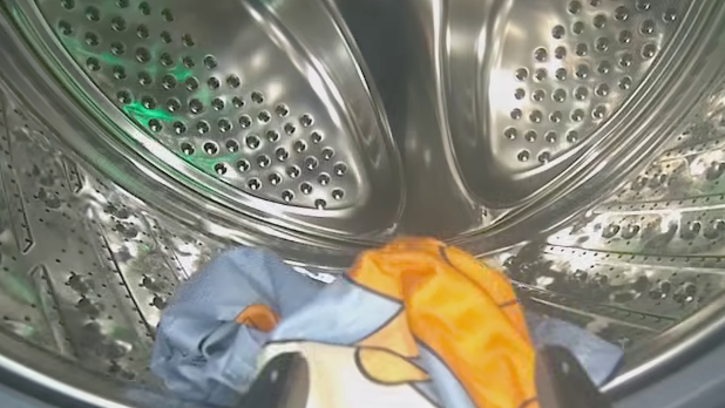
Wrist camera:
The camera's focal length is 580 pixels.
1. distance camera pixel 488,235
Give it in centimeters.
40.7 cm or so.
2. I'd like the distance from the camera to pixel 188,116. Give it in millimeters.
About 391 mm from the camera.
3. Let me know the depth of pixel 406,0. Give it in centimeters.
34.8 cm, roughly.
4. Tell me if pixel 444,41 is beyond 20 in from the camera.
No
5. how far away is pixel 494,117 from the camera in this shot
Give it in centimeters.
Approximately 37.8 cm.
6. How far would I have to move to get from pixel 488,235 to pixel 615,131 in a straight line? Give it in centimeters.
They're about 10.9 cm apart.
